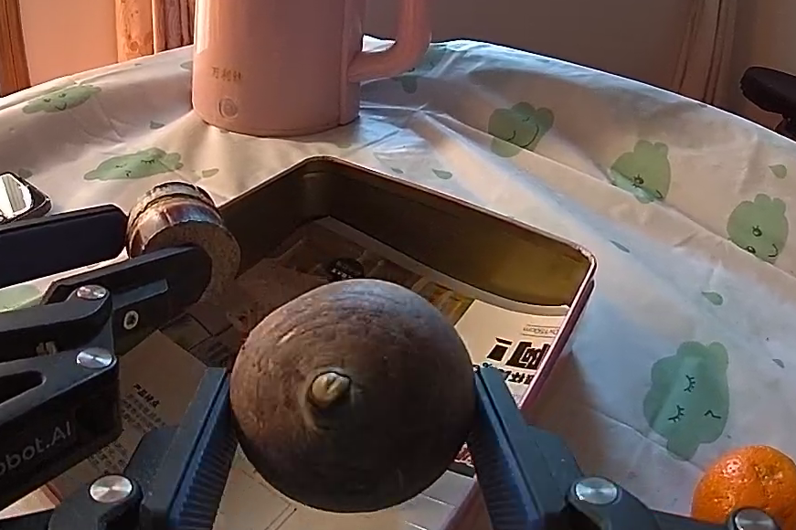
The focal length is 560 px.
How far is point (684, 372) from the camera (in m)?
0.22
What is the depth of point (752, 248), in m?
0.30
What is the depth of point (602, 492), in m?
0.07
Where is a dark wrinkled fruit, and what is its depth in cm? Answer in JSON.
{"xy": [354, 382], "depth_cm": 9.0}
